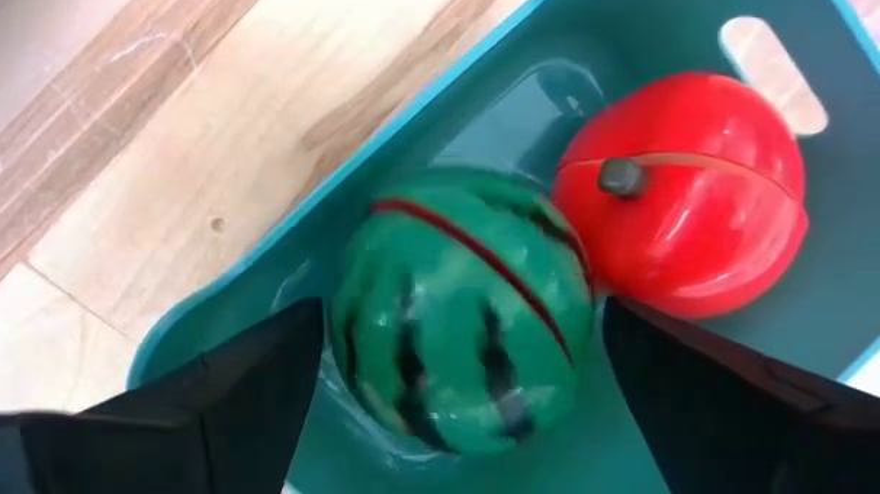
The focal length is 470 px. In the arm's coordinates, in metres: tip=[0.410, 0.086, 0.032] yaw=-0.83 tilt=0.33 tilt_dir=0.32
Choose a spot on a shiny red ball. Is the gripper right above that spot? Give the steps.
Shiny red ball: pixel (684, 211)
Spot straight below the gripper: (462, 314)
Offset right in the image: about 0.044 m
Offset up in the image: about 0.025 m
Image right, in the arm's axes = (cos(yaw), sin(yaw)) = (cos(-0.83), sin(-0.83)) = (0.675, -0.738)
Image up, in the arm's axes = (-sin(yaw), cos(yaw)) = (0.738, 0.675)
Move = offset right * image right + offset up * image up = 0.044 * (0.675, -0.738) + 0.025 * (0.738, 0.675) = (0.048, -0.016) m
New position = tip + move = (0.410, 0.086) + (0.048, -0.016) = (0.458, 0.070) m
Distance to move = sqrt(0.048^2 + (-0.016)^2) = 0.051 m
Lined up (within 0.02 m)? 0.051 >= 0.02, so no
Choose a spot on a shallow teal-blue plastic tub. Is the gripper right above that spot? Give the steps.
Shallow teal-blue plastic tub: pixel (613, 28)
Spot straight below the gripper: (462, 314)
Offset right in the image: about 0.043 m
Offset up in the image: about 0.073 m
Image right, in the arm's axes = (cos(yaw), sin(yaw)) = (cos(-0.83), sin(-0.83)) = (0.675, -0.738)
Image up, in the arm's axes = (-sin(yaw), cos(yaw)) = (0.738, 0.675)
Move = offset right * image right + offset up * image up = 0.043 * (0.675, -0.738) + 0.073 * (0.738, 0.675) = (0.083, 0.018) m
New position = tip + move = (0.410, 0.086) + (0.083, 0.018) = (0.493, 0.104) m
Distance to move = sqrt(0.083^2 + 0.018^2) = 0.085 m
Lined up (within 0.02 m)? 0.085 >= 0.02, so no
